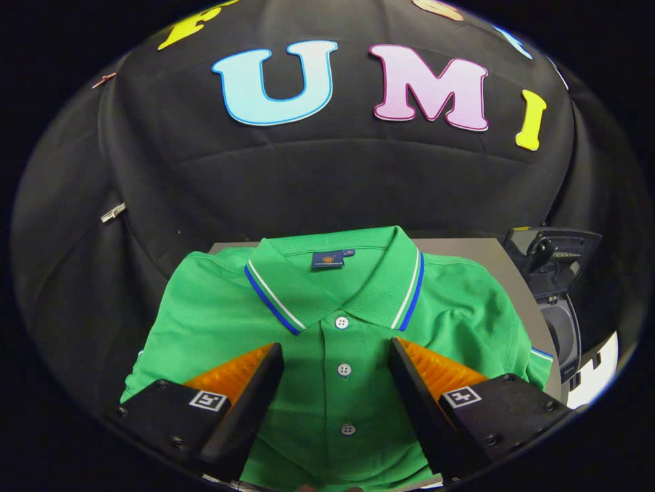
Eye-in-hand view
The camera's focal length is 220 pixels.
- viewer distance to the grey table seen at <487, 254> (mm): 215
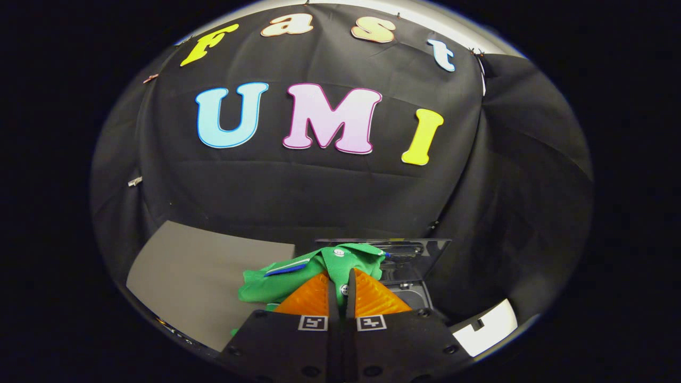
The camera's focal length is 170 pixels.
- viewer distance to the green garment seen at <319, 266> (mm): 140
